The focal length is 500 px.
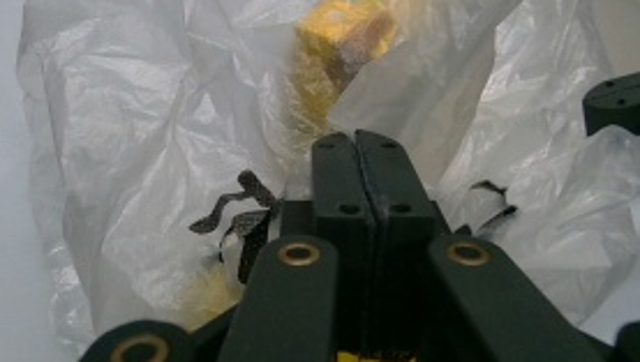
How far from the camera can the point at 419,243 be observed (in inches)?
3.17

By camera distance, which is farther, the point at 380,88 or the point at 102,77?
the point at 102,77

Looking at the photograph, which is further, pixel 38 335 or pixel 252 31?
pixel 38 335

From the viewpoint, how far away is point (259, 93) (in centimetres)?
16.6

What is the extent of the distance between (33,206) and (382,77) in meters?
0.18

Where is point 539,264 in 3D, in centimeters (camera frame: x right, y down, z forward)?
(5.6, 2.1, 13.2)

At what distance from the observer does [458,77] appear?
5.05 inches

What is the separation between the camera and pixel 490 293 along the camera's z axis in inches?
2.59

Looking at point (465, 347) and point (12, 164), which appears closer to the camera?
point (465, 347)

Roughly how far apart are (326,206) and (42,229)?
0.619ft

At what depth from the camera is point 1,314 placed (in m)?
0.20

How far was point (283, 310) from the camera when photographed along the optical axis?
6.2 cm

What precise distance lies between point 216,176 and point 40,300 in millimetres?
115

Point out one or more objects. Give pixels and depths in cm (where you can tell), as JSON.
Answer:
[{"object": "carton", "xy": [347, 31], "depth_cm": 16.4}, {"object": "film", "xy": [423, 91]}]

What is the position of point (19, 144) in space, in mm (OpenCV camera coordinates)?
(-156, -19, 252)

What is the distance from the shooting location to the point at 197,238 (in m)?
0.13

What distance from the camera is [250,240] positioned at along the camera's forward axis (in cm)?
11.7

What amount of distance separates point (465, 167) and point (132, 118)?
0.11 m
